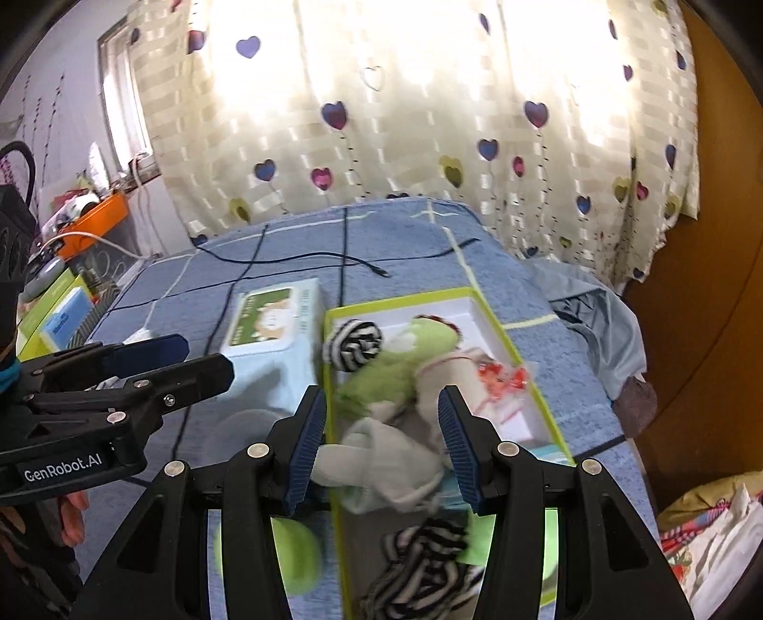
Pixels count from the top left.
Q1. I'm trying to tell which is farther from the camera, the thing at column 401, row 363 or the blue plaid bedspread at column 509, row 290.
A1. the blue plaid bedspread

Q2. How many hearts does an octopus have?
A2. An octopus has three hearts.

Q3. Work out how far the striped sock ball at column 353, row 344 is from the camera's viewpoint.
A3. approximately 8.8in

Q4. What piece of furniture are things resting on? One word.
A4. Bed

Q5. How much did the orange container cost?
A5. The photo can't show what the orange container cost.

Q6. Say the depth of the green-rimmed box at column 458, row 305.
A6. approximately 11.8in

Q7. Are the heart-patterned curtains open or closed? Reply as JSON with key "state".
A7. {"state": "closed"}

